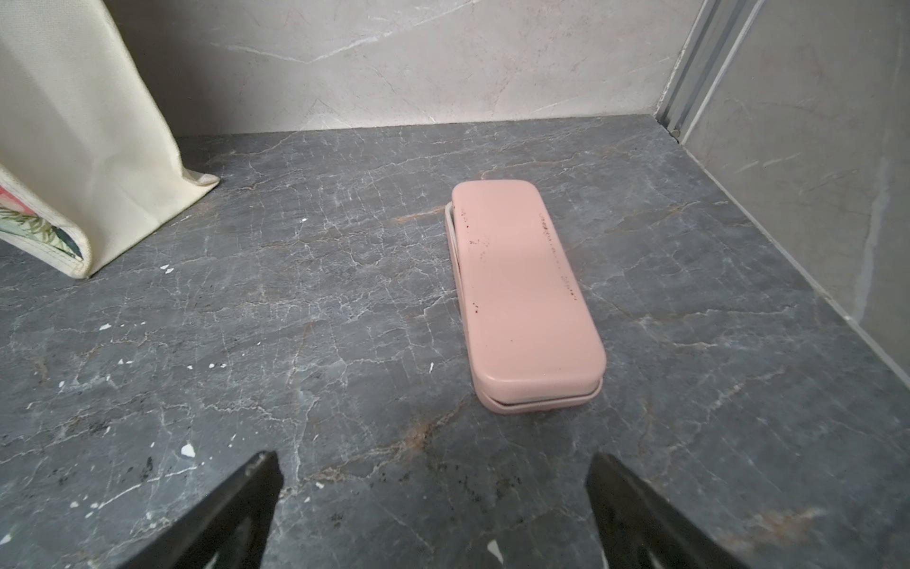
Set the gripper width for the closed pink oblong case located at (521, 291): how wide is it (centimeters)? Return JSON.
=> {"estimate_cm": 7.2}
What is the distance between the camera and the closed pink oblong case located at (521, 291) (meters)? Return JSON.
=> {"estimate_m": 0.189}
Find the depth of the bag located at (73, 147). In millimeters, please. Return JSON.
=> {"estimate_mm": 237}
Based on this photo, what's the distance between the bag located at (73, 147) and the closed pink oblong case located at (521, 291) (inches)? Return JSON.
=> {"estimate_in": 13.4}
